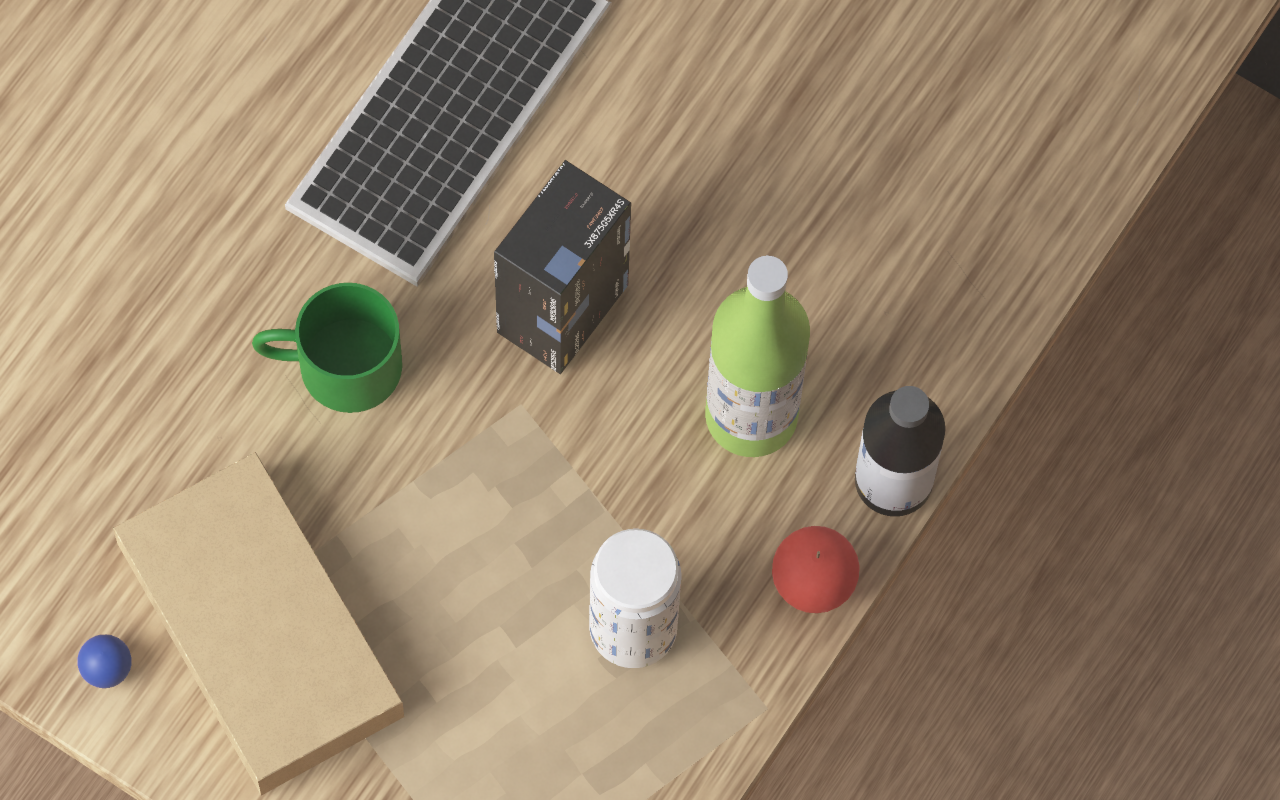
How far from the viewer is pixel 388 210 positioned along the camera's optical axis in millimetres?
3659

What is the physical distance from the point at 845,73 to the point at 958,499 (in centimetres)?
74.2

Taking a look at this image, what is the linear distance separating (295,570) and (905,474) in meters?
0.489

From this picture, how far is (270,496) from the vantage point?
11.620ft

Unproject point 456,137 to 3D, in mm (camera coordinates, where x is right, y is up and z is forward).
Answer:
(-152, 218, 3683)

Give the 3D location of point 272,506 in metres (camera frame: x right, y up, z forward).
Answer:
(-0.293, -0.085, 3.539)

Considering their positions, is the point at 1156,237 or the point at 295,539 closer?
the point at 295,539

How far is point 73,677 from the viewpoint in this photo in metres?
3.531

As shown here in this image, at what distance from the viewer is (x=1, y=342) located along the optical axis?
11.911 feet

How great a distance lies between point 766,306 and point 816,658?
0.338 m

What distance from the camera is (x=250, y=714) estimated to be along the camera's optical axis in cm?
347.8

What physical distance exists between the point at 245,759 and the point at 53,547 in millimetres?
253

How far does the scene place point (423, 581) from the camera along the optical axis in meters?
3.564

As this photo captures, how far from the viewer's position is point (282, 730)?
11.396 ft

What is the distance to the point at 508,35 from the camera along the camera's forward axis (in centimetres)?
371.7

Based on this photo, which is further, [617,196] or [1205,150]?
[1205,150]

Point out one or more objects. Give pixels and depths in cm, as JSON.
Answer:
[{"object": "jar", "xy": [634, 598], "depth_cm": 340.0}, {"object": "bottle", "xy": [757, 363], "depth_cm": 342.2}]
